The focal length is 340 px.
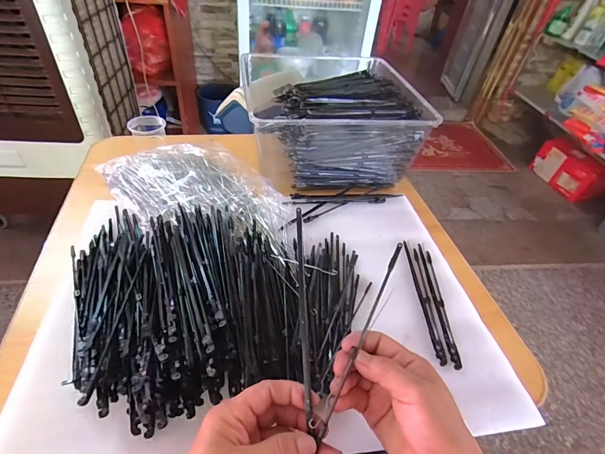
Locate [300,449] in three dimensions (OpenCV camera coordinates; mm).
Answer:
(-2, 160, 247)

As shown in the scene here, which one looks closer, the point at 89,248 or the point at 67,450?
the point at 67,450

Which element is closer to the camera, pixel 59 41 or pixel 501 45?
pixel 59 41

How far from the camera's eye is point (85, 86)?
0.978 meters

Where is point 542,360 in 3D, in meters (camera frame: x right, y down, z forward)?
(0.850, 0.477, 1.260)

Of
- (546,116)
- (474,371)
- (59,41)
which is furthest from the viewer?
(546,116)

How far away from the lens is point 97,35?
101.1 cm

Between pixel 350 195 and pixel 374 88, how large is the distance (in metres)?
0.220

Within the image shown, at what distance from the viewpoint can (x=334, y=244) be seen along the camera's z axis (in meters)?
0.503

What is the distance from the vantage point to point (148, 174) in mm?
527

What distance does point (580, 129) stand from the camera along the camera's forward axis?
1.950m

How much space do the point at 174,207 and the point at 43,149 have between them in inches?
37.27

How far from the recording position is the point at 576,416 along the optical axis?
1114mm

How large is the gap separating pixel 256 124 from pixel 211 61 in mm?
1783

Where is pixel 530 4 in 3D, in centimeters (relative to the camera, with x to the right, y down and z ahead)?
(136.7, -134.1, 213.3)

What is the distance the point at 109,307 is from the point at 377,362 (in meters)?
0.271

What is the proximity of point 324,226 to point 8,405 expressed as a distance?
1.354 feet

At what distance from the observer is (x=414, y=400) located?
263 millimetres

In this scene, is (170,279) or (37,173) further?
(37,173)

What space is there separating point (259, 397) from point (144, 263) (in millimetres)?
222

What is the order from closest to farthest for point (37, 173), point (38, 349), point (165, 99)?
point (38, 349)
point (37, 173)
point (165, 99)

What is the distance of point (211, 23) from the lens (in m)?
1.888

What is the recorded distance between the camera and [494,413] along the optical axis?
361mm
